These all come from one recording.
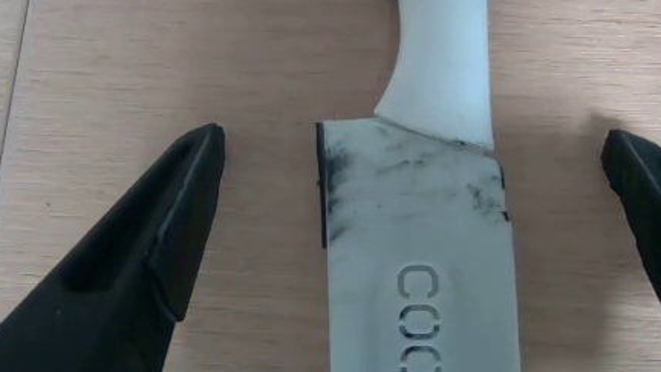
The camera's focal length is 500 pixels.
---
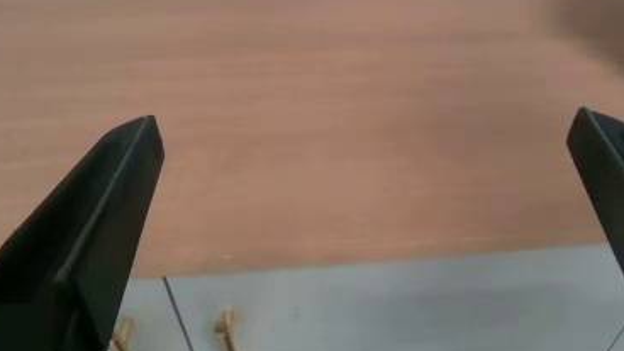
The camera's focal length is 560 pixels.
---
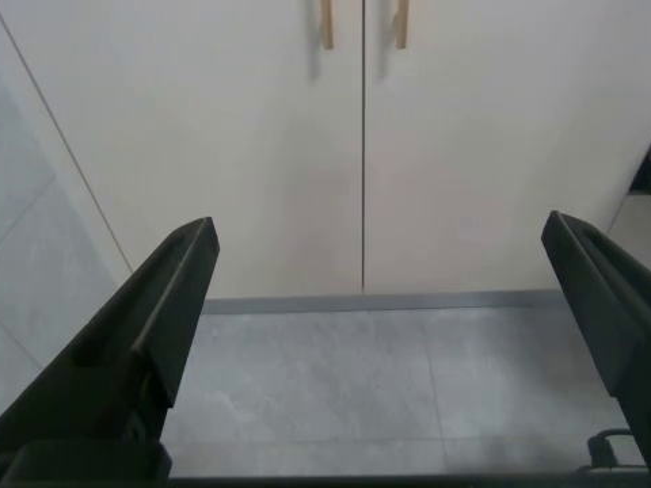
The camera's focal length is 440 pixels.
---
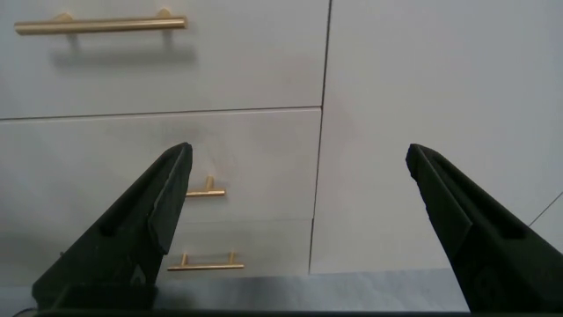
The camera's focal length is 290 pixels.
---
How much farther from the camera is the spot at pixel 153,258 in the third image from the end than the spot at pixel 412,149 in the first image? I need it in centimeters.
23.9 cm
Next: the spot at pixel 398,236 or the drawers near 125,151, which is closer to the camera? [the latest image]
The drawers near 125,151
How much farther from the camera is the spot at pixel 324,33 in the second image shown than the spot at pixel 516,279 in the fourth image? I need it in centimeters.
49.3 cm
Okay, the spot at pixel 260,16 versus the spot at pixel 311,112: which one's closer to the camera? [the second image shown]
The spot at pixel 311,112
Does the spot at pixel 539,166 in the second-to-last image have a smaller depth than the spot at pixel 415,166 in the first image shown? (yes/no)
No
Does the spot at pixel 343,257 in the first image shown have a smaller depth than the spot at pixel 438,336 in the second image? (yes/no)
Yes
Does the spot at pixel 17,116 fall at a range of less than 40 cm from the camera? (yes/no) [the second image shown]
No
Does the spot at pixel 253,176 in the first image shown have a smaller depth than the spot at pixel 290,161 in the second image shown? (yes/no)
Yes
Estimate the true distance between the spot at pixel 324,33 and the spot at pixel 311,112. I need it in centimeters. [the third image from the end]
Roughly 13.1 cm
